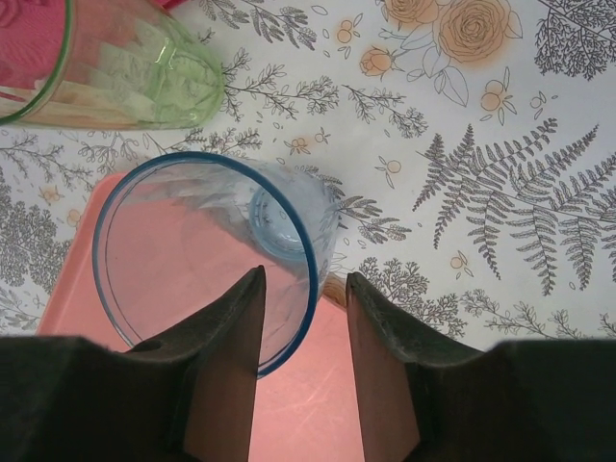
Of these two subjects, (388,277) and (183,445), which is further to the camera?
(388,277)

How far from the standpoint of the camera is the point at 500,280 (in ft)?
0.778

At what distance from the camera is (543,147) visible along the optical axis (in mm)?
220

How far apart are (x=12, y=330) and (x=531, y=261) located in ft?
1.418

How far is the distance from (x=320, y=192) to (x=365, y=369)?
0.157 meters

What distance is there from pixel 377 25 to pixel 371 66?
0.080 feet

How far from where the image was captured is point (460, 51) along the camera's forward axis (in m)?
0.222

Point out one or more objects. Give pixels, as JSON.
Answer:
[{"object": "blue glass", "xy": [192, 241]}]

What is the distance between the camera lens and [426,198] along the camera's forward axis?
24.0 cm

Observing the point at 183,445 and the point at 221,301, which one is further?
the point at 221,301

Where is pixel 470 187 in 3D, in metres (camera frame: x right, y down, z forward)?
(0.099, -0.026, 0.233)

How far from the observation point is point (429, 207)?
0.241 meters

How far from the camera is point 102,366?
3.9cm

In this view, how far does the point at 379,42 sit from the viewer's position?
0.762 ft

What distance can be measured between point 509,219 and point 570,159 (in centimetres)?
4.7

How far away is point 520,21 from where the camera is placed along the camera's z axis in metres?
0.213

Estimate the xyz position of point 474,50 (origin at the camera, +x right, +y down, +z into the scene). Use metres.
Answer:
(0.096, -0.105, 0.220)

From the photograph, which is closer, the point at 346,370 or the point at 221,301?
the point at 221,301
